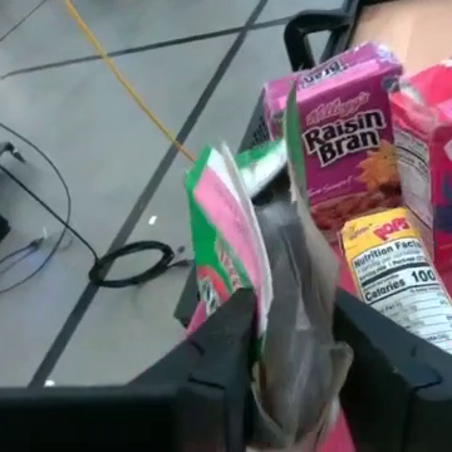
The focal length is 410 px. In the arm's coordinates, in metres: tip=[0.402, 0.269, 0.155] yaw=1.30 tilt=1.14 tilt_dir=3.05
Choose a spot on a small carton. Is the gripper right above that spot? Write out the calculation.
Small carton: pixel (226, 239)
Going straight down, the gripper lands at: (287, 301)
Offset right in the picture ≈ -0.010 m
Offset up in the picture ≈ 0.009 m
Picture right, in the arm's axes = (cos(yaw), sin(yaw)) = (cos(1.30), sin(1.30)) = (0.267, 0.964)
Picture up, in the arm's axes = (-sin(yaw), cos(yaw)) = (-0.964, 0.267)
Move = offset right × picture right + offset up × picture up = -0.010 × (0.267, 0.964) + 0.009 × (-0.964, 0.267) = (-0.011, -0.007) m
New position = tip + move = (0.402, 0.269) + (-0.011, -0.007) = (0.391, 0.262) m
Length of the move = √((-0.011)² + (-0.007)²) = 0.013 m
Lined up (within 0.02 m)? 0.013 < 0.02, so yes
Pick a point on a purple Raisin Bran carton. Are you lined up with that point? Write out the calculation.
Purple Raisin Bran carton: pixel (343, 119)
Going straight down, the gripper lands at: (287, 301)
Offset right in the picture ≈ 0.028 m
Offset up in the picture ≈ 0.135 m
Picture right, in the arm's axes = (cos(yaw), sin(yaw)) = (cos(1.30), sin(1.30)) = (0.267, 0.964)
Picture up, in the arm's axes = (-sin(yaw), cos(yaw)) = (-0.964, 0.267)
Move = offset right × picture right + offset up × picture up = 0.028 × (0.267, 0.964) + 0.135 × (-0.964, 0.267) = (-0.123, 0.063) m
New position = tip + move = (0.402, 0.269) + (-0.123, 0.063) = (0.279, 0.332) m
Length of the move = √((-0.123)² + 0.063²) = 0.138 m
Lined up (within 0.02 m)? 0.138 ≥ 0.02, so no
